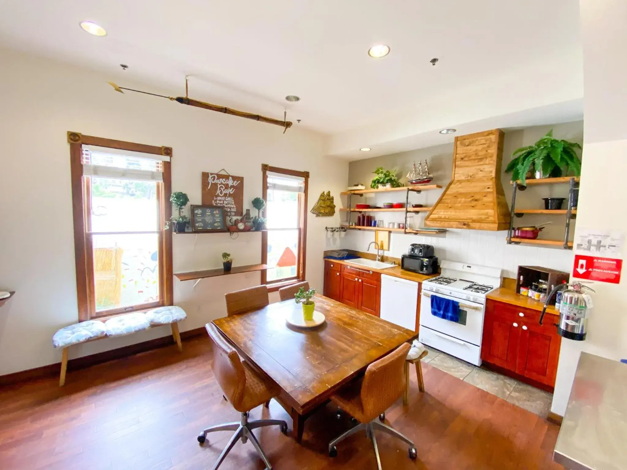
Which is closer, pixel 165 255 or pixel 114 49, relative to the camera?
pixel 114 49

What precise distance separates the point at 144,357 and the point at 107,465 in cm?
135

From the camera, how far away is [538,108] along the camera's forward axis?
90.5 inches

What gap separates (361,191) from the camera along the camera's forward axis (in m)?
4.39

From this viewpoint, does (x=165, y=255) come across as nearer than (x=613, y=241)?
No

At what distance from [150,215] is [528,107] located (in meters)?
3.98

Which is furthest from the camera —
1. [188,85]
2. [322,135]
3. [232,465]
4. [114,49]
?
[322,135]

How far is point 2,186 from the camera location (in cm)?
226

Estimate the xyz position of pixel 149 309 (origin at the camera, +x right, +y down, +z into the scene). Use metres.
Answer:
(-1.91, 0.87, 3.04)

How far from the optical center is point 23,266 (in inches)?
94.3

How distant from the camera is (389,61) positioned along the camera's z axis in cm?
218

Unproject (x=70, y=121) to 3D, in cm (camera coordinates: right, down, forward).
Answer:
(-231, -108, 248)

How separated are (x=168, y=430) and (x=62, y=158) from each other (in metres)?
2.60

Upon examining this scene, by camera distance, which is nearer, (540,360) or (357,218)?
(540,360)

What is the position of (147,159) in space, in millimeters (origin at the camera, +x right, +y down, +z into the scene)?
(-1852, -843, 2916)

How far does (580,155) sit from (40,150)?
16.8 feet

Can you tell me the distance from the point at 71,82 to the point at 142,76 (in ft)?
1.99

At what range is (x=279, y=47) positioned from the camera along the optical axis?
206 centimetres

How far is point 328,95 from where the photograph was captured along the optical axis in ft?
9.39

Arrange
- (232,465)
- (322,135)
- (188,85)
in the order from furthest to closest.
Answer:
(322,135)
(188,85)
(232,465)

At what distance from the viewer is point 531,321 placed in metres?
2.51

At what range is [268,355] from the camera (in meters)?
1.73

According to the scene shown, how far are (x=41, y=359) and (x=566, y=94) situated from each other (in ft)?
17.2
